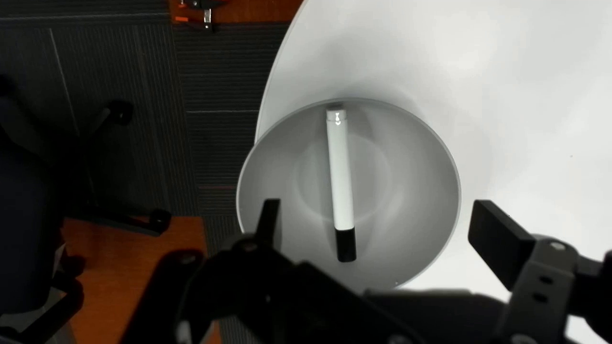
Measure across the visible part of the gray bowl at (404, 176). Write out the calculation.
True size ≈ 16.7 cm
Opposite edges: (258, 141), (450, 235)
Apparent size = sqrt((450 - 258)^2 + (235 - 141)^2) = 214 px
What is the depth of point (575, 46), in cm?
28.1
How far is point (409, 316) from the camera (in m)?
0.09
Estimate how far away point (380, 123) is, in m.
0.30
